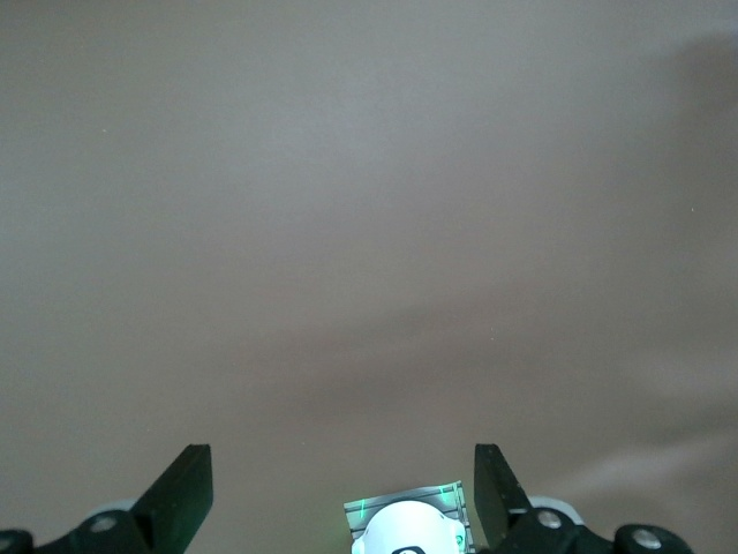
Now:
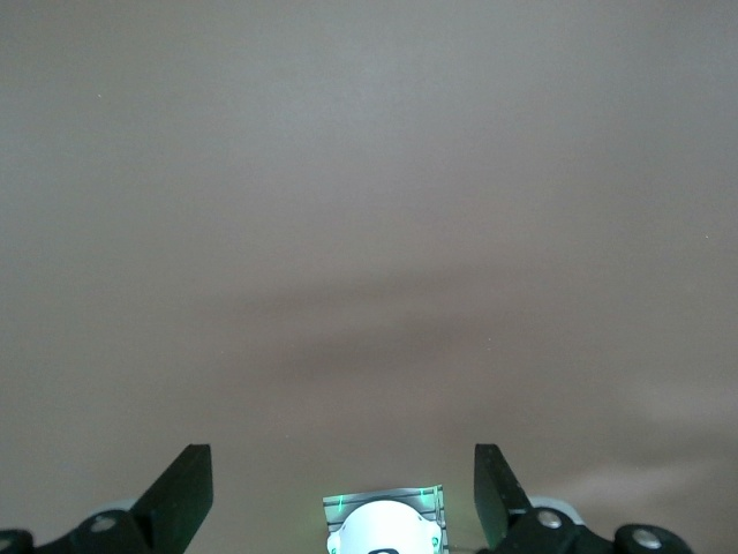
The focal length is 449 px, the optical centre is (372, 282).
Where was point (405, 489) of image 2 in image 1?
[424, 489]
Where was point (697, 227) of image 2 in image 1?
[680, 202]
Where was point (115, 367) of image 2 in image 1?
[133, 389]
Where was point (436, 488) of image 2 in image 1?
[455, 485]
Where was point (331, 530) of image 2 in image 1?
[355, 537]
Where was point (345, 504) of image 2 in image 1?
[366, 509]
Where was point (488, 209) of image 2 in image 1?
[476, 203]
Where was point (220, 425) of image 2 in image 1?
[238, 438]
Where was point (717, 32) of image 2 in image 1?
[672, 19]
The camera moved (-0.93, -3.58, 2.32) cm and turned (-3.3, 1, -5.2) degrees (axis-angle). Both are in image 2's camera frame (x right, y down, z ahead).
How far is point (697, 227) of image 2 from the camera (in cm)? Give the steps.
Match in image 1: (680, 202)
Lens distortion: small
Without the rotation = (680, 202) rotated by (3.3, -1, 5.2) degrees = (679, 204)
Shift in y = 204 - 227 = -23 px
Pixels from centre = 204 - 282 = -78 px
Depth = (focal length * move down - pixels from centre * move ahead) / shift = (449 * (-3.58) - (-78) * 2.32) / (-23) = (-1607.42 - (-180.96)) / (-23) = -1426.46 / (-23) = 62.0 cm
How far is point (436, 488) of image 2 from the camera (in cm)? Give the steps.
Match in image 1: (455, 485)
Lens distortion: small
Without the rotation = (455, 485) rotated by (3.3, -1, 5.2) degrees = (428, 460)
Shift in y = 460 - 488 = -28 px
Pixels from centre = 460 - 282 = 178 px
Depth = (focal length * move down - pixels from centre * move ahead) / shift = (449 * (-3.58) - 178 * 2.32) / (-28) = (-1607.42 - 412.96) / (-28) = -2020.38 / (-28) = 72.2 cm
